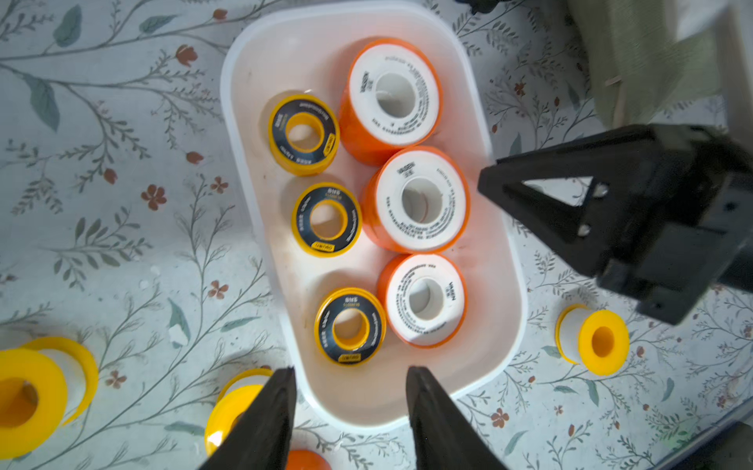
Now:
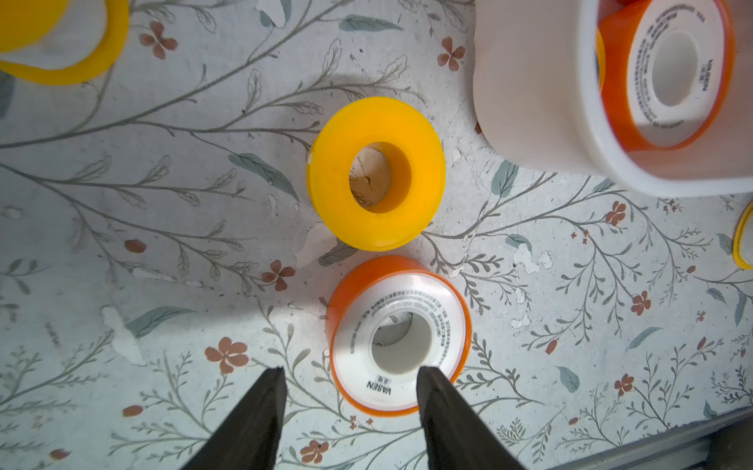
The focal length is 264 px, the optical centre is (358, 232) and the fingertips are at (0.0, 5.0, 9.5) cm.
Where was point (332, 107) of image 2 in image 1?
[225, 376]
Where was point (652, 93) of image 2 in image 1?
[415, 317]
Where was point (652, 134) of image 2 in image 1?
[422, 339]
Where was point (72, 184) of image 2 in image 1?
out of view
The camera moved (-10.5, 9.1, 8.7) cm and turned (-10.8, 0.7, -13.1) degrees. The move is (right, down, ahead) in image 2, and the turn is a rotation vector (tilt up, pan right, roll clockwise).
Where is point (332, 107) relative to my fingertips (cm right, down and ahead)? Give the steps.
Match in image 1: (225, 376)
Lens distortion: small, but non-square pixels can throw off triangulation
Depth by eye: about 12.0 cm
Right of the camera: about -1.2 cm
Down from the camera: about -5.4 cm
From the fingertips = (right, down, depth) - fingertips = (-1.2, -5.4, 12.0) - (0.0, 5.0, 9.5) = (-1.2, -10.4, 2.5) cm
Between the fingers? no
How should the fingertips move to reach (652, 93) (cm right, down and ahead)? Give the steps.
Match in image 1: (415, 317)
Lens distortion: small
Without the rotation = (415, 317) rotated by (10.8, -0.7, 13.1) degrees = (395, 275)
Shift in x = 395 - 652 = -257 px
Pixels from centre = 395 - 358 = 37 px
Depth = (focal length * move right - pixels from centre * move ahead) / shift = (264 * (-10.5) - 37 * 8.7) / (-257) = (-2772 - 321.9) / (-257) = -3093.9 / (-257) = 12.0 cm
Right of the camera: about 13.4 cm
Down from the camera: about -6.0 cm
From the fingertips = (right, down, depth) - fingertips = (13.4, -6.0, 12.0) - (0.0, 5.0, 9.5) = (13.4, -11.0, 2.5) cm
Between the fingers? no
